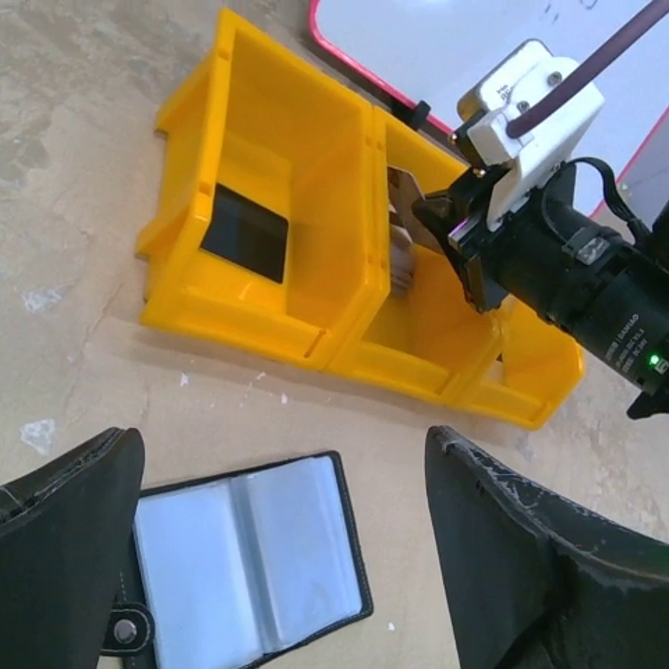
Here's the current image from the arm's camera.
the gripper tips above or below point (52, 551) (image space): Above.
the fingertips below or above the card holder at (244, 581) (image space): Above.
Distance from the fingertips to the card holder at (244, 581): 205 millimeters.
